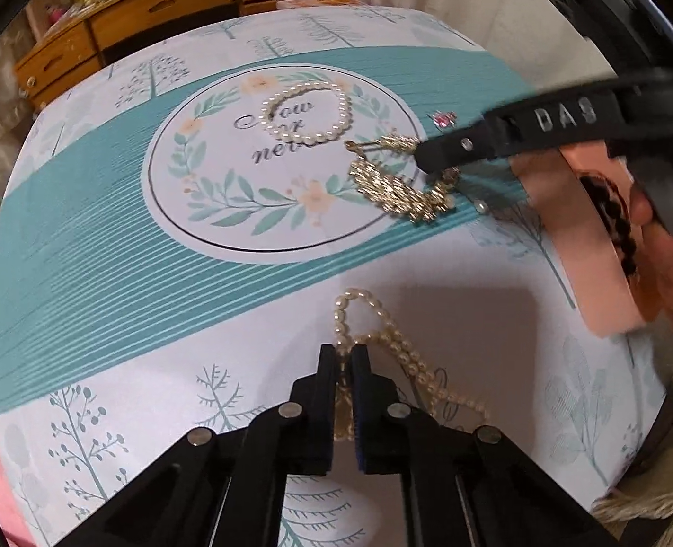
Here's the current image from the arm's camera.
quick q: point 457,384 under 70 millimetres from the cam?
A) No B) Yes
A
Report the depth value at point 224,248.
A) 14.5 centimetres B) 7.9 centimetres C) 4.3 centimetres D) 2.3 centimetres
A
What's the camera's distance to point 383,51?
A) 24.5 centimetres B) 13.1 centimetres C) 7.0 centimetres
A
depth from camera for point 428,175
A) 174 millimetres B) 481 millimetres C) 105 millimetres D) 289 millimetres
A
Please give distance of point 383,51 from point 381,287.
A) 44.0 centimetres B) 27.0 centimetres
B
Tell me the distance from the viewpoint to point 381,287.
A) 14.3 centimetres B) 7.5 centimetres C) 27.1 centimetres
A
